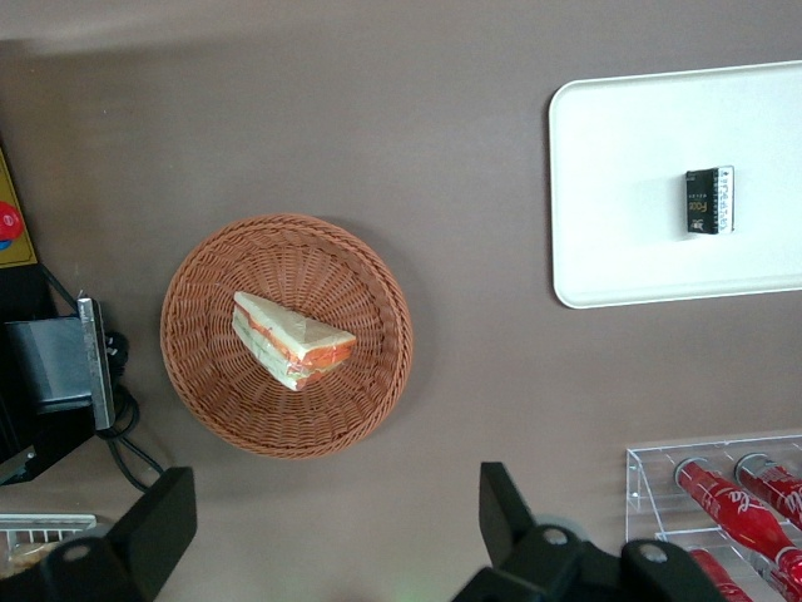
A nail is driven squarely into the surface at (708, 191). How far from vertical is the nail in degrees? Roughly 85°.
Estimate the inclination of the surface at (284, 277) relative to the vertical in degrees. Roughly 88°.
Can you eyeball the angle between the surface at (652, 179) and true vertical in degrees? Roughly 90°.
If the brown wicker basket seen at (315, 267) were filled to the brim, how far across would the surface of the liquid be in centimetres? Roughly 27.5 centimeters.
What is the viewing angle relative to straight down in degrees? Roughly 11°.
